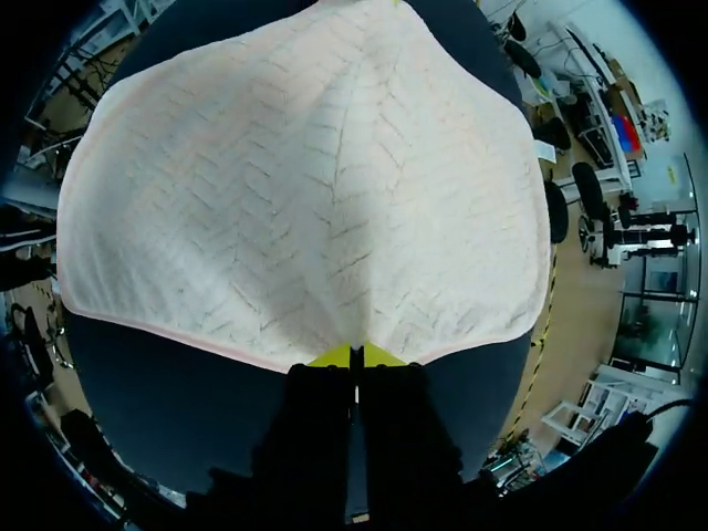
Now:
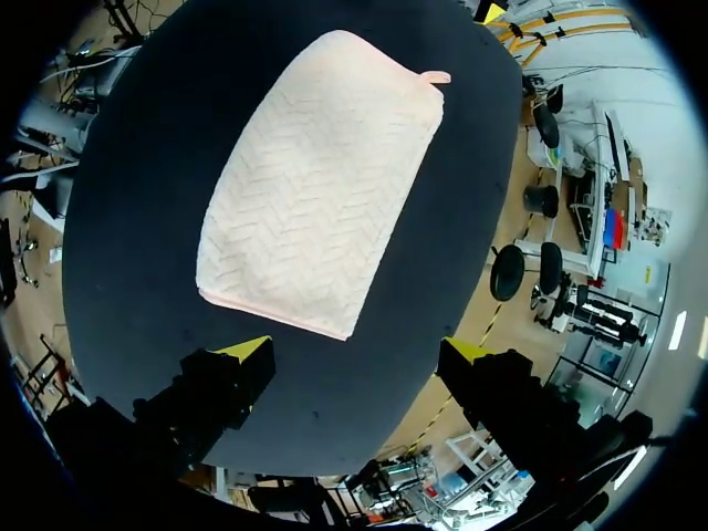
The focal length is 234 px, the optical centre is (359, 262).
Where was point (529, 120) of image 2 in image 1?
[505, 65]
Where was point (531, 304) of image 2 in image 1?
[582, 247]
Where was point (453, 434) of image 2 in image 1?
[548, 408]
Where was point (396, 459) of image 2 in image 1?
[496, 454]
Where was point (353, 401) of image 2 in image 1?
[458, 368]
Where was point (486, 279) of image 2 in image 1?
hidden
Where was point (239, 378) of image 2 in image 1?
on the gripper
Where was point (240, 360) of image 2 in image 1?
on the gripper
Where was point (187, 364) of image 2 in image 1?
on the gripper
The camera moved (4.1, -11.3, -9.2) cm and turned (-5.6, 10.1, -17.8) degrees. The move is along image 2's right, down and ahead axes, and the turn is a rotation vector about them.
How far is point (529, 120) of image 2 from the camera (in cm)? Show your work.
Same point in image 1: (505, 65)
Lens distortion: too large to triangulate
Depth ~ 117.5 cm
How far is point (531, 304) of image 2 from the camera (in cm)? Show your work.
Same point in image 1: (582, 247)
Lens distortion: too large to triangulate
Depth ~ 180.6 cm
